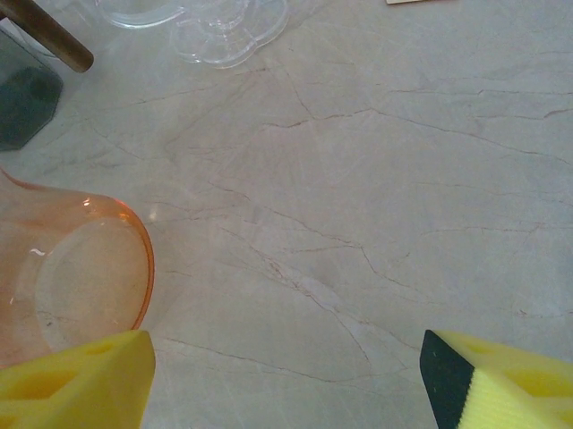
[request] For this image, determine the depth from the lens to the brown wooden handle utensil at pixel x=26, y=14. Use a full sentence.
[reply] The depth of the brown wooden handle utensil at pixel x=26, y=14 is 0.231 m.
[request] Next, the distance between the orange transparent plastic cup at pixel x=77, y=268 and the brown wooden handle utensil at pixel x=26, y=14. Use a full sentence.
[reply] The direct distance between the orange transparent plastic cup at pixel x=77, y=268 and the brown wooden handle utensil at pixel x=26, y=14 works out to 0.172 m.
